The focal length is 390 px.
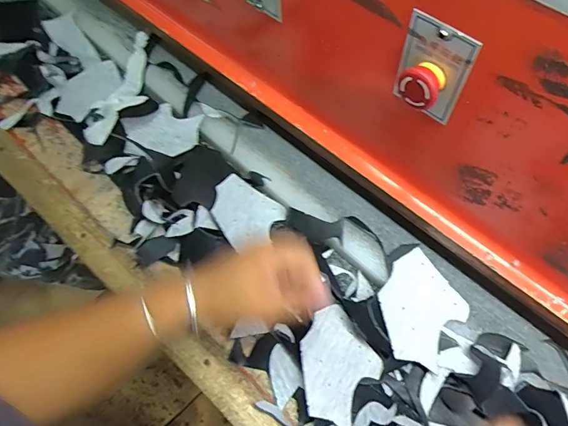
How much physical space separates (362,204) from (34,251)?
3.254 feet

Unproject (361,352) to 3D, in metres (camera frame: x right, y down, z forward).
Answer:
(0.094, 0.169, 0.462)

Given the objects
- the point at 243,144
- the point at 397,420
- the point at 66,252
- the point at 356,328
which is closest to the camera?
the point at 397,420

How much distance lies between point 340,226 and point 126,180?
1.010 feet

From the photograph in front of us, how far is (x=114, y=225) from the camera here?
0.550 metres

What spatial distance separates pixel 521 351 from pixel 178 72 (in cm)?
63.5

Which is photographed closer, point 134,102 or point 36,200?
point 36,200

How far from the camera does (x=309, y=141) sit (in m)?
0.533

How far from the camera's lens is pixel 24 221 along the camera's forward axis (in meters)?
1.020

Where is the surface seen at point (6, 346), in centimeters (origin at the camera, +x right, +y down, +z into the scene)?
(-21.3, 10.3, 32.0)

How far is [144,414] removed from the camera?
1207mm

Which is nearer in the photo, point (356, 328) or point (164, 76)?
point (356, 328)

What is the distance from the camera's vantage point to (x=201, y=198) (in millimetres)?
621

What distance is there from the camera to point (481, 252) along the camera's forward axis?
1.386ft

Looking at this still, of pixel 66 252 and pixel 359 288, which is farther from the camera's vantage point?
pixel 66 252

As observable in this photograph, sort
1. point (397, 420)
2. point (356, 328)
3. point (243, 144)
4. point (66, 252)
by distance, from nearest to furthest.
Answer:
point (397, 420), point (356, 328), point (243, 144), point (66, 252)

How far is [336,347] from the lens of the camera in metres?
0.458

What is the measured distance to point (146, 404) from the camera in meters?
1.221

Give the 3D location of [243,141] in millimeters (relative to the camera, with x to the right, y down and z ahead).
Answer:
(-58, -104, 571)

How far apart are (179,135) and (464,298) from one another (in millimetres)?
470

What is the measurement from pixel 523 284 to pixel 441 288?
0.090 m

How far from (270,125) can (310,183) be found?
4.30 inches

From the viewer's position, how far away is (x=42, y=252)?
3.733ft
